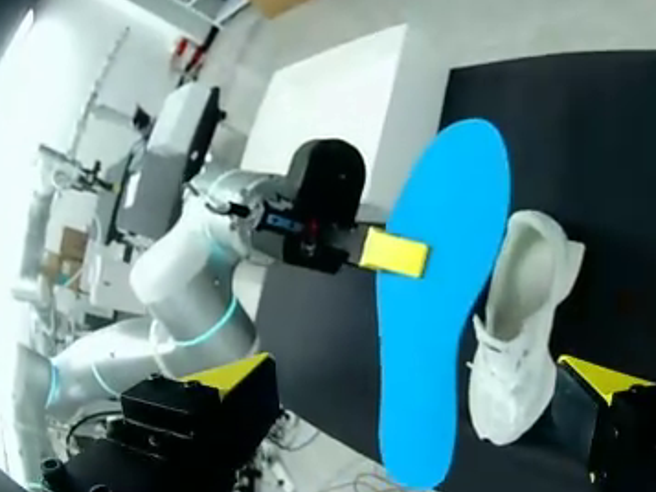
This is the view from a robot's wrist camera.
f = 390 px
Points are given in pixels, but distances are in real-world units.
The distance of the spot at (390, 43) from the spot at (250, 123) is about 252.4 centimetres.
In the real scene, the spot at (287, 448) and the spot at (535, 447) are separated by 170.3 centimetres, point to point.
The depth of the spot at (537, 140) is 49.1 centimetres.
